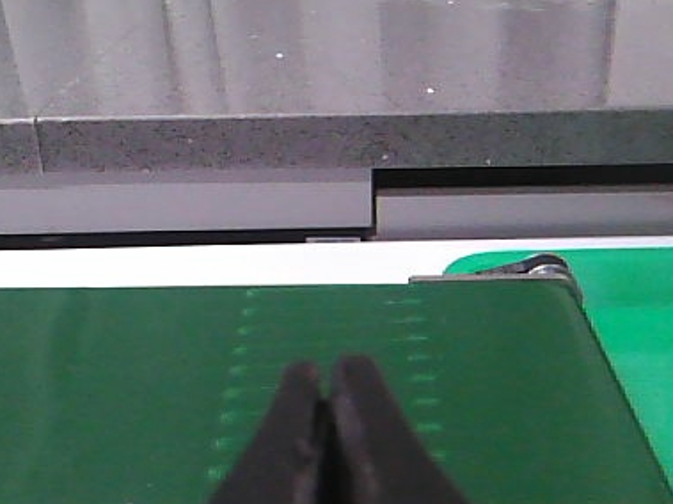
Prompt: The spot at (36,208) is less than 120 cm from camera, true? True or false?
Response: True.

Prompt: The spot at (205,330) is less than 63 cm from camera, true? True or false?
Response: True.

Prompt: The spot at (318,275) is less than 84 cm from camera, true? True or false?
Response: True.

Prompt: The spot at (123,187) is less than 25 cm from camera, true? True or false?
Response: False.

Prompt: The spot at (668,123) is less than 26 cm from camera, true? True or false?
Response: False.

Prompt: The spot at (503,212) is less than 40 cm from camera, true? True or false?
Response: False.

